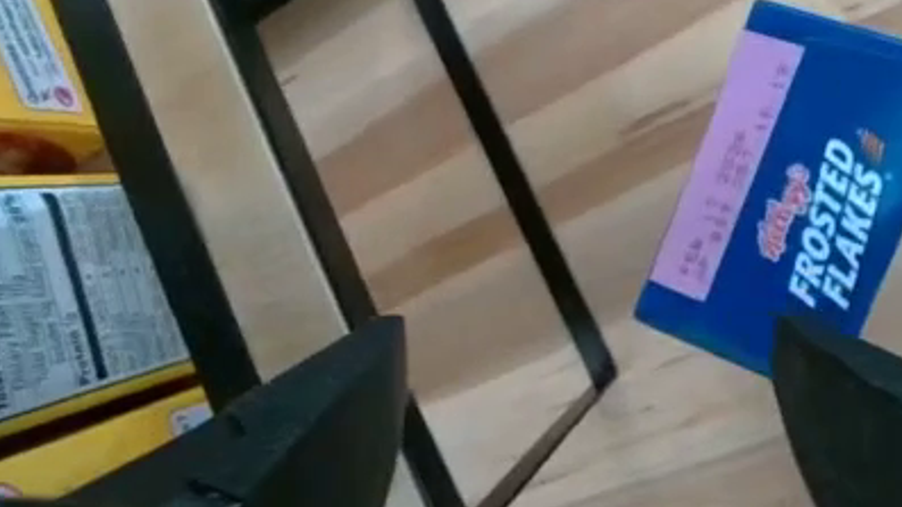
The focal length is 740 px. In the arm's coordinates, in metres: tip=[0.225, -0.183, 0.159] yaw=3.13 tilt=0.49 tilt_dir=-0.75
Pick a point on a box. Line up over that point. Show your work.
Box: at (812, 217)
Where the gripper would land: (665, 298)
Offset right in the image ≈ 0.029 m
Offset up in the image ≈ 0.017 m
Image right, in the arm's axes = (cos(yaw), sin(yaw)) = (cos(3.13), sin(3.13)) = (-1.000, 0.012)
Image up, in the arm's axes = (-sin(yaw), cos(yaw)) = (-0.012, -1.000)
Move = offset right × image right + offset up × image up = 0.029 × (-1.000, 0.012) + 0.017 × (-0.012, -1.000) = (-0.029, -0.017) m
New position = tip + move = (0.225, -0.183) + (-0.029, -0.017) = (0.196, -0.200) m
Length of the move = √((-0.029)² + (-0.017)²) = 0.034 m
Lined up before the move (within 0.02 m)? 0.034 ≥ 0.02, so no
